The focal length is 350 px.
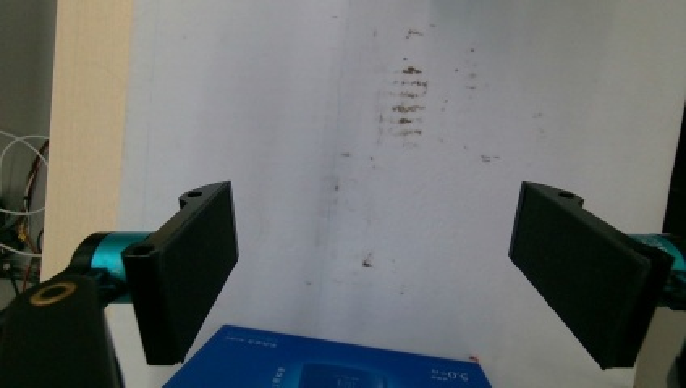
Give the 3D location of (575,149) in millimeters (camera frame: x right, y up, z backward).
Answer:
(205, 40, -309)

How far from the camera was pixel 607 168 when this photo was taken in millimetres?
308

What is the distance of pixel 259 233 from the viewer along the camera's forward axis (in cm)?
33.0

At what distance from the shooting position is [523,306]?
0.32 meters

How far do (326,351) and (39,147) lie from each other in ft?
3.78

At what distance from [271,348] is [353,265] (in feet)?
0.33

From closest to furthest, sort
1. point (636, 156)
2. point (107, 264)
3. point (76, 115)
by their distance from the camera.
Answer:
point (107, 264) < point (636, 156) < point (76, 115)

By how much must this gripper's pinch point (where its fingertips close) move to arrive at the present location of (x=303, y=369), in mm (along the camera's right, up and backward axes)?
(-42, -133, -167)

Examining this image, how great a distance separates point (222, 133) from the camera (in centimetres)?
32.7

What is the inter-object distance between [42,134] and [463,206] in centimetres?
122.0

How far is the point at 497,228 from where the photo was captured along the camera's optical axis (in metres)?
0.32

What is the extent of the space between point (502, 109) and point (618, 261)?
0.27 m

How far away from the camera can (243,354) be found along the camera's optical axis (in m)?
0.29

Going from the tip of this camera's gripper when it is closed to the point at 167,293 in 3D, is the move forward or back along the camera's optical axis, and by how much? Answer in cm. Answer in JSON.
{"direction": "back", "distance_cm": 4.3}

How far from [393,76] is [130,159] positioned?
26.0 centimetres

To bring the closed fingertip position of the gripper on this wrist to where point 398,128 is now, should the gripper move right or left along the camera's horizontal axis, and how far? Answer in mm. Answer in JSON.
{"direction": "right", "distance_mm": 40}

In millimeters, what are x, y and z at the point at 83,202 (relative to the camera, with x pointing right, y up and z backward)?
(-269, -9, -361)

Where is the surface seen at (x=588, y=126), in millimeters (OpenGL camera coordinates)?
(216, 59, -307)

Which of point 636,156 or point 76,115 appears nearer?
point 636,156

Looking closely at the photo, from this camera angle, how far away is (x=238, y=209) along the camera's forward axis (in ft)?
1.08

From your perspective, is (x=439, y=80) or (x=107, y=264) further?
(x=439, y=80)

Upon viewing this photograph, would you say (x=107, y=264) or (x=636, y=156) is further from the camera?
(x=636, y=156)

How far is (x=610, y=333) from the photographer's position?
2.78 inches

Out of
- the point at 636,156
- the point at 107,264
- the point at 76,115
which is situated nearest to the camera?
the point at 107,264

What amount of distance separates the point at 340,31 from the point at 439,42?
0.291 feet

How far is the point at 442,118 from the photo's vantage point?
314mm

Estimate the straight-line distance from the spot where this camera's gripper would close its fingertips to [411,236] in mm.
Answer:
217
